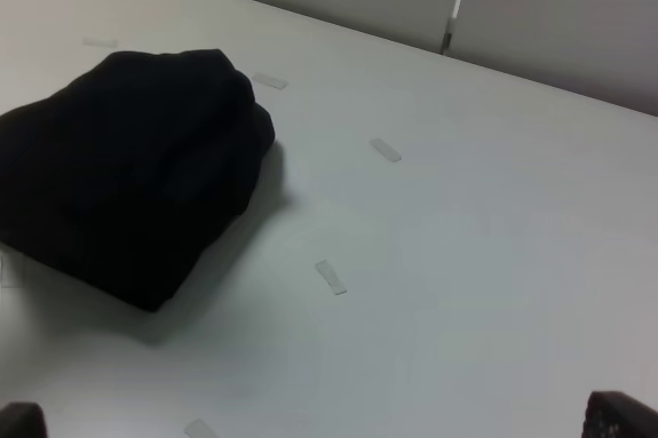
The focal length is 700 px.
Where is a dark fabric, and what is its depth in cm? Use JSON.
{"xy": [110, 178], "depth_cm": 40.9}
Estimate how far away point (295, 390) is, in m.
0.41
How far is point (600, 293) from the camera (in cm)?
48.4
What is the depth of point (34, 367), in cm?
40.7
